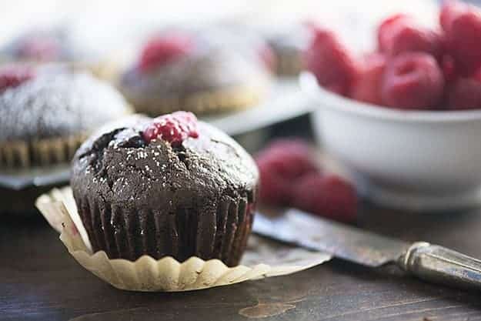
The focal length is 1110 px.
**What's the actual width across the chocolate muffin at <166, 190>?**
about 6.4 cm

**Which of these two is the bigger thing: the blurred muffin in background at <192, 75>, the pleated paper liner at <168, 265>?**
the pleated paper liner

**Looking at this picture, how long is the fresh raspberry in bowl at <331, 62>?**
about 2.9 cm

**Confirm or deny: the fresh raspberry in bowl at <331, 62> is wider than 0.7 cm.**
yes

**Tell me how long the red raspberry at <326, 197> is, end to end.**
about 2.6 cm

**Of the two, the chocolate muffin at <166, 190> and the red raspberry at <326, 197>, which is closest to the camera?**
the chocolate muffin

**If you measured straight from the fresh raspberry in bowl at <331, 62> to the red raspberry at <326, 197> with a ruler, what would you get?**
about 5.4 cm

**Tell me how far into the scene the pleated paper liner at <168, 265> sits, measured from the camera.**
about 36.6 cm

